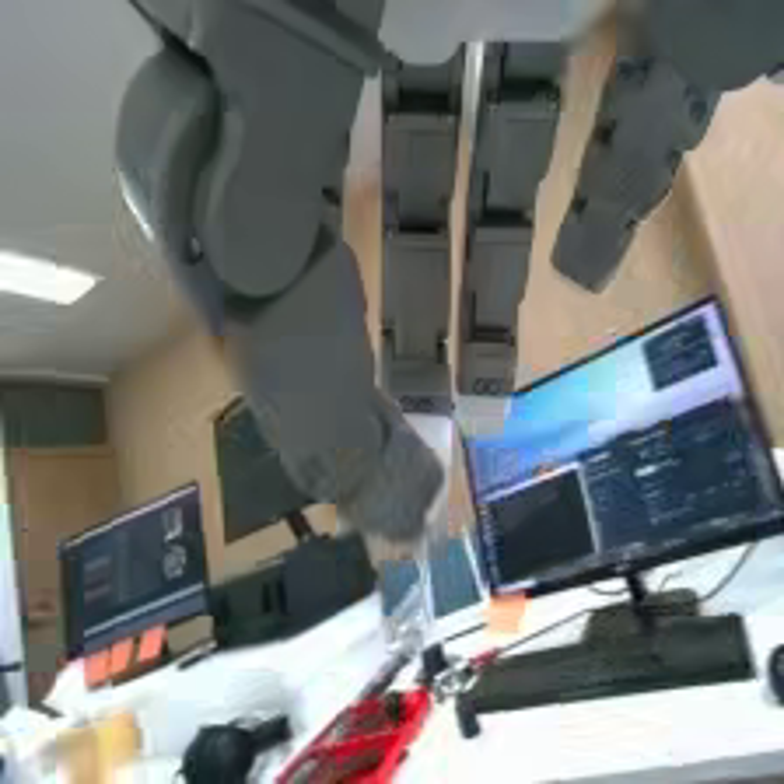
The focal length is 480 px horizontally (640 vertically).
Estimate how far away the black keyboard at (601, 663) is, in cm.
73.4
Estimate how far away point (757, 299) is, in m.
2.084
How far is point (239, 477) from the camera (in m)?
1.480
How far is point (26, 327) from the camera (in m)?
3.642
